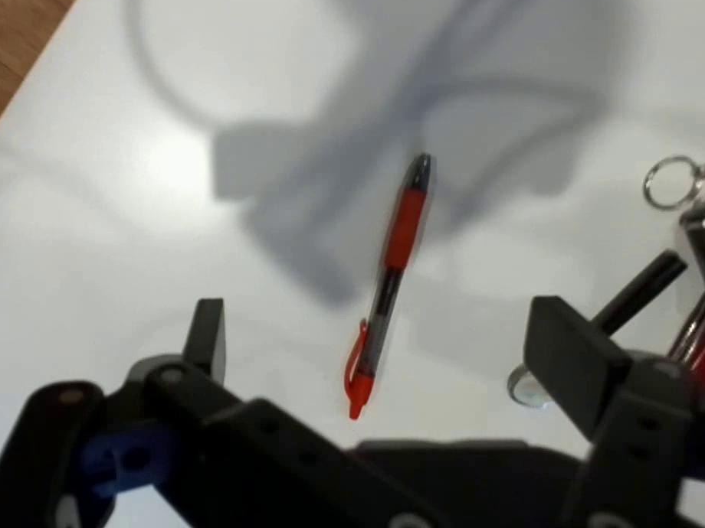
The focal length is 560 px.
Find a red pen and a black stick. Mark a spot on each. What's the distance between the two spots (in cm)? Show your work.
Red pen: at (389, 287), depth ≈ 30.1 cm
Black stick: at (643, 287), depth ≈ 30.3 cm
Gap across the image ≈ 13.7 cm
Depth gap = 30.3 - 30.1 = 0.2 cm
Total distance = sqrt(gap across the image^2 + depth gap^2) = sqrt(13.7^2 + 0.2^2) = 13.7 cm
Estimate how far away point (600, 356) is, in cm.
12.6
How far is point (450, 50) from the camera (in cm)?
26.7
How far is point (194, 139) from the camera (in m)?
0.276
